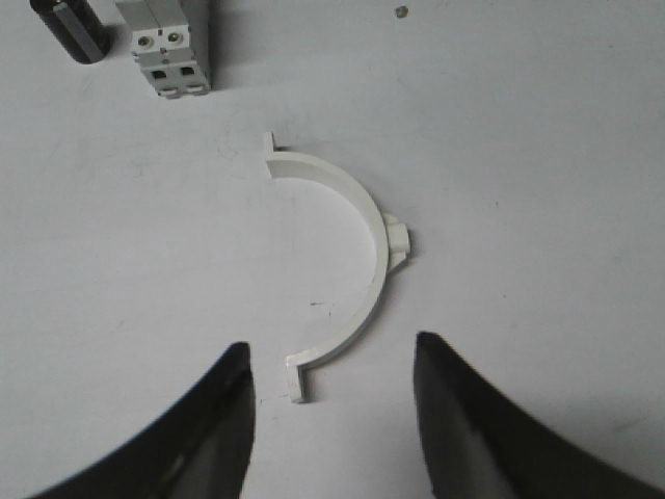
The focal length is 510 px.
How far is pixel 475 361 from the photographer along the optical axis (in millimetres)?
263

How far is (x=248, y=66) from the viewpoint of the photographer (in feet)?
1.12

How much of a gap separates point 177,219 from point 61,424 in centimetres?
12.3

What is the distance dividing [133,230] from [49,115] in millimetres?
106

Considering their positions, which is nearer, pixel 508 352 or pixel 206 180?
pixel 508 352

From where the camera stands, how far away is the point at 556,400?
253 millimetres

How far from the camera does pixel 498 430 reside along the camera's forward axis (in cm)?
7.6

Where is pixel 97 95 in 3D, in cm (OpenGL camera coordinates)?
(-15.3, 9.4, -34.0)

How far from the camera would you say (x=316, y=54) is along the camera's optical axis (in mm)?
340

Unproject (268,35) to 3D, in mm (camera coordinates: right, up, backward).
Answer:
(-41, 136, -348)

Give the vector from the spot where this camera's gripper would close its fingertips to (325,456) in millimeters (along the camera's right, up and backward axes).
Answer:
(-5, -75, -135)

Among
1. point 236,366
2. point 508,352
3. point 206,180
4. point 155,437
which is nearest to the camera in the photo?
point 155,437

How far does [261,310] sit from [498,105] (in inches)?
7.45

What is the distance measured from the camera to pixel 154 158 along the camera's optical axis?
0.32 metres

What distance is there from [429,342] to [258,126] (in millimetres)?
243

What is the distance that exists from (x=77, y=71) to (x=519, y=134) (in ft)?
0.95

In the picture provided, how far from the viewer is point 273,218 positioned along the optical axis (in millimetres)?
300

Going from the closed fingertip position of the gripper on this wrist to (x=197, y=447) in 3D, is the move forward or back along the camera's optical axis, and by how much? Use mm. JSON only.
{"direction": "back", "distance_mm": 43}

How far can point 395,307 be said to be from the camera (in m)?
0.28

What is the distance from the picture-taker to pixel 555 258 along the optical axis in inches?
10.98

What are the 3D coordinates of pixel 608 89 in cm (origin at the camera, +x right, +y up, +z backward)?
(17.0, 9.0, -31.5)

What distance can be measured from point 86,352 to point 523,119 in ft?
0.93

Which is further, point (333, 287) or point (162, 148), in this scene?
point (162, 148)

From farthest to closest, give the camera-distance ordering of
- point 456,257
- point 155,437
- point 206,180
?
point 206,180, point 456,257, point 155,437

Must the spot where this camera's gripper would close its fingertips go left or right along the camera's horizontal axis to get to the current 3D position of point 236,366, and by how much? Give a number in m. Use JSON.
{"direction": "left", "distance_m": 0.021}

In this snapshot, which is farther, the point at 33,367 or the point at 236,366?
the point at 33,367

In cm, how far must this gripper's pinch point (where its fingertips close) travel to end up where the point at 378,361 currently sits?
15.5
